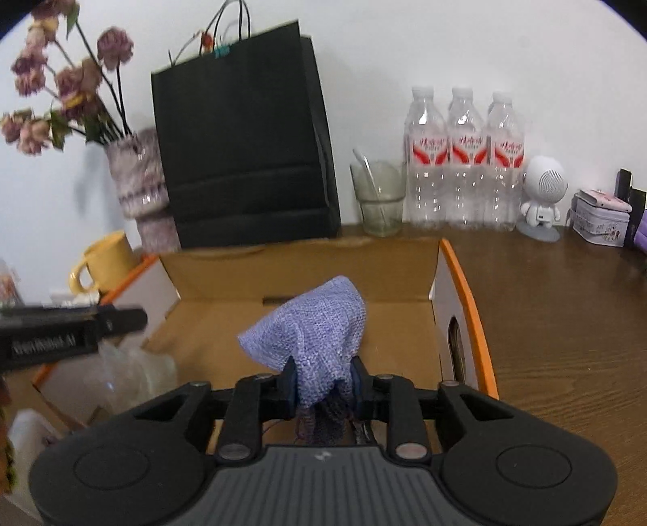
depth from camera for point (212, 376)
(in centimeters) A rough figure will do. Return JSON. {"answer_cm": 25}
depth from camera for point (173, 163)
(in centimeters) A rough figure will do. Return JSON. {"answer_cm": 39}
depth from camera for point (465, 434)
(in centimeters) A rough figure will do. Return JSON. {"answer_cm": 6}
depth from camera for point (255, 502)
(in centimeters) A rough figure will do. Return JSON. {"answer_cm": 4}
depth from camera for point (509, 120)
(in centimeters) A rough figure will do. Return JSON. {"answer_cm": 34}
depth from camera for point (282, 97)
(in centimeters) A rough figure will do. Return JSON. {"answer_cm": 32}
